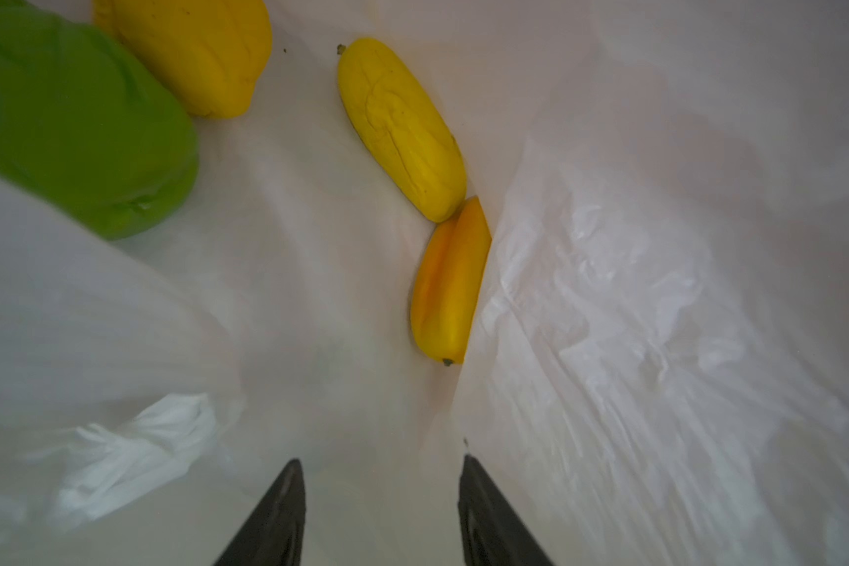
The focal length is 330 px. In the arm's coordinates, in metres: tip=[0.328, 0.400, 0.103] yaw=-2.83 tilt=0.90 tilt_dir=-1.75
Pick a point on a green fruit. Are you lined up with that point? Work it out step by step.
Green fruit: at (55, 111)
Spot straight below the gripper: (285, 440)
Gap right in the image ≈ -0.096 m
Gap up in the image ≈ 0.100 m
Image right, in the arm's axes = (cos(yaw), sin(yaw)) = (cos(-2.83), sin(-2.83)) = (-0.952, -0.307)
Image up, in the arm's axes = (-sin(yaw), cos(yaw)) = (0.307, -0.952)
Move = gap right × image right + gap up × image up = -0.096 × (-0.952, -0.307) + 0.100 × (0.307, -0.952) = (0.122, -0.066) m
Target = tip + move = (0.328, 0.400) + (0.122, -0.066) = (0.450, 0.334) m
Length of the move = √(0.122² + (-0.066)²) = 0.139 m
Lined up (within 0.02 m)? 0.139 ≥ 0.02, so no
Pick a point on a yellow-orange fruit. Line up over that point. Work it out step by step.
Yellow-orange fruit: at (451, 280)
Spot straight below the gripper: (285, 440)
Gap right in the image ≈ 0.086 m
Gap up in the image ≈ 0.084 m
Image right, in the arm's axes = (cos(yaw), sin(yaw)) = (cos(-2.83), sin(-2.83)) = (-0.952, -0.307)
Image up, in the arm's axes = (-sin(yaw), cos(yaw)) = (0.307, -0.952)
Move = gap right × image right + gap up × image up = 0.086 × (-0.952, -0.307) + 0.084 × (0.307, -0.952) = (-0.056, -0.106) m
Target = tip + move = (0.328, 0.400) + (-0.056, -0.106) = (0.272, 0.294) m
Length of the move = √((-0.056)² + (-0.106)²) = 0.120 m
Already lined up (within 0.02 m)? 0.120 ≥ 0.02, so no
